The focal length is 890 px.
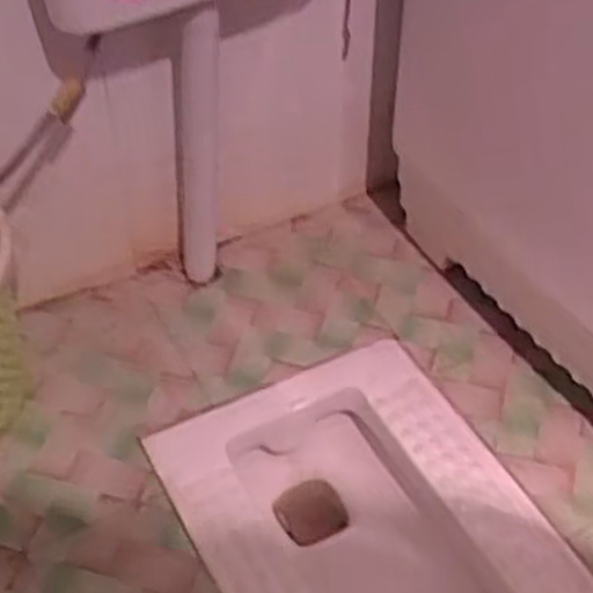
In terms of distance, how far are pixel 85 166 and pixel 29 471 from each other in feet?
1.429

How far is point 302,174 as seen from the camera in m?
1.432

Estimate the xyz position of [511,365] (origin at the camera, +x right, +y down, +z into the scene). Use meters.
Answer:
(0.304, 0.098, 1.264)

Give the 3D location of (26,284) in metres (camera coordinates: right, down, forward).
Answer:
(-0.405, -0.018, 1.336)

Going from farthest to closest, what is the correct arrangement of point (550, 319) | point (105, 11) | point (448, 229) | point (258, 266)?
point (258, 266) → point (448, 229) → point (550, 319) → point (105, 11)

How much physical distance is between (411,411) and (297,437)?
0.171m

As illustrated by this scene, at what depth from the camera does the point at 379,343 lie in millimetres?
1298

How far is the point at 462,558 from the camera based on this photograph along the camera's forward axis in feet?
3.793

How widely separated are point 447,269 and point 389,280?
90 mm

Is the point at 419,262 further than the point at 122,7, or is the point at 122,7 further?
the point at 419,262

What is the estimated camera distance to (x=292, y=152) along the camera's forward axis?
140.0cm

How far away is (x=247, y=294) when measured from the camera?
54.18 inches

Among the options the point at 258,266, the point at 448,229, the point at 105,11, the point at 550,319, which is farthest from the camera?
the point at 258,266

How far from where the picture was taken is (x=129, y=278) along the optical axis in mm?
1409

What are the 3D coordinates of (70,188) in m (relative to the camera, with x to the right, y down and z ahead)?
(-0.326, -0.155, 1.291)

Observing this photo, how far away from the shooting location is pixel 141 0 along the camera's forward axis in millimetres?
1020

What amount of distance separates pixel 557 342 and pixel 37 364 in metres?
0.711

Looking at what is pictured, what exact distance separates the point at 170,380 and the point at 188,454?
0.136 meters

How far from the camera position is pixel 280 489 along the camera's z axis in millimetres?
1328

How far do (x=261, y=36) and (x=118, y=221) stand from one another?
358mm

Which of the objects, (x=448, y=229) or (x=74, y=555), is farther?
(x=448, y=229)

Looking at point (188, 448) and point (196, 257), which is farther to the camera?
point (196, 257)

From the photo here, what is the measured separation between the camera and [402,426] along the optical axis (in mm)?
1204
